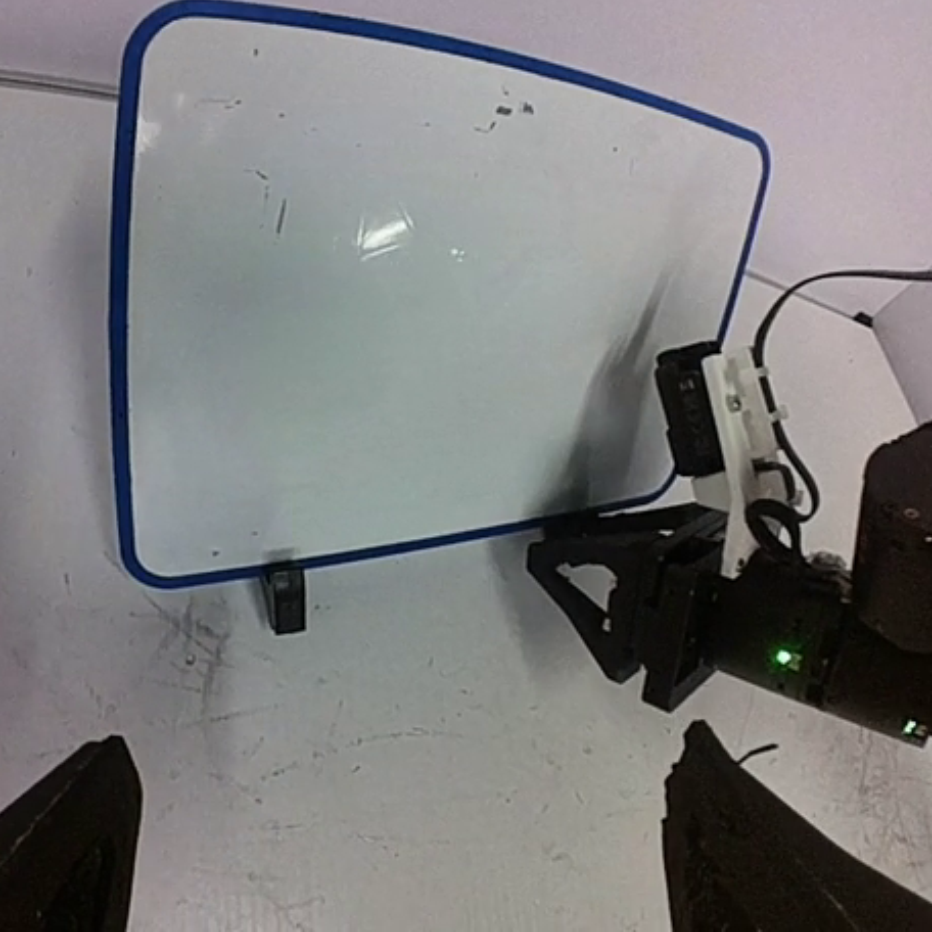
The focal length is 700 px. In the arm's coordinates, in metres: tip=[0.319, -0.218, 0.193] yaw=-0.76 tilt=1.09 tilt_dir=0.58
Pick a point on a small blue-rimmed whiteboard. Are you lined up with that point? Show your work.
Small blue-rimmed whiteboard: pixel (411, 256)
Going straight down, the gripper lands at: (206, 811)
Offset right in the image ≈ 0.023 m
Offset up in the image ≈ 0.171 m
Image right, in the arm's axes = (cos(yaw), sin(yaw)) = (cos(-0.76), sin(-0.76)) = (0.725, -0.689)
Image up, in the arm's axes = (-sin(yaw), cos(yaw)) = (0.689, 0.725)
Move = offset right × image right + offset up × image up = 0.023 × (0.725, -0.689) + 0.171 × (0.689, 0.725) = (0.134, 0.108) m
Goal = tip + move = (0.319, -0.218) + (0.134, 0.108) = (0.453, -0.110) m
Length of the move = √(0.134² + 0.108²) = 0.172 m
Lined up (within 0.02 m)? 0.172 ≥ 0.02, so no
